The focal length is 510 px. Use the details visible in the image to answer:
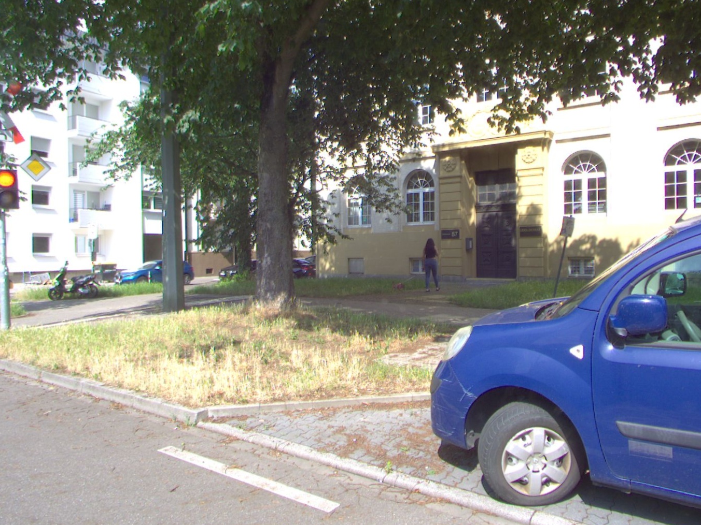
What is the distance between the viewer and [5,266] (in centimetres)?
2951

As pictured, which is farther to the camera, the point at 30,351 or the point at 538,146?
the point at 538,146

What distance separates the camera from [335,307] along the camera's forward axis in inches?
470

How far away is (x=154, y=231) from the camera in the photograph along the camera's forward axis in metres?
34.5

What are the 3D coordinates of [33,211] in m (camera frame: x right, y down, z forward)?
(-18.70, -2.92, 30.66)

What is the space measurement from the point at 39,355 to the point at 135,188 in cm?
2870

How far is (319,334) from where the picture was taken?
8.05 meters

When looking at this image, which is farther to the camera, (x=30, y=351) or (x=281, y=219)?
(x=281, y=219)

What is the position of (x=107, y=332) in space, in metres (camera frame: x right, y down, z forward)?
(-3.93, 1.09, 8.41)

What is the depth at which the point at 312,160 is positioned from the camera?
17.6 m

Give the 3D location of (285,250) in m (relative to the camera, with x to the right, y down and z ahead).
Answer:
(-1.27, -0.23, 10.01)

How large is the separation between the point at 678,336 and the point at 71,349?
7.08 metres

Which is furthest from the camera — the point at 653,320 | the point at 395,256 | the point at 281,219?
the point at 395,256

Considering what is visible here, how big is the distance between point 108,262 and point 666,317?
33855 millimetres

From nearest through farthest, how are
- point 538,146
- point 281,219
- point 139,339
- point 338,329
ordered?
point 139,339
point 338,329
point 281,219
point 538,146

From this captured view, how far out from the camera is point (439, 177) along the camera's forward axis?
20738 mm

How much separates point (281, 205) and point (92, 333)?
3.90 meters

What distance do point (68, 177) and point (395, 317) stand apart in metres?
29.7

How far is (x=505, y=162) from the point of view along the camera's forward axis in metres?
19.9

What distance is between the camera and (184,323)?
9129 mm

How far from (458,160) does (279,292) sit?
12.7 m

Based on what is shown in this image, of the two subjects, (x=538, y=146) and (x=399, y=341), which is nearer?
(x=399, y=341)

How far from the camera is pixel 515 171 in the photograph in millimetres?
20016
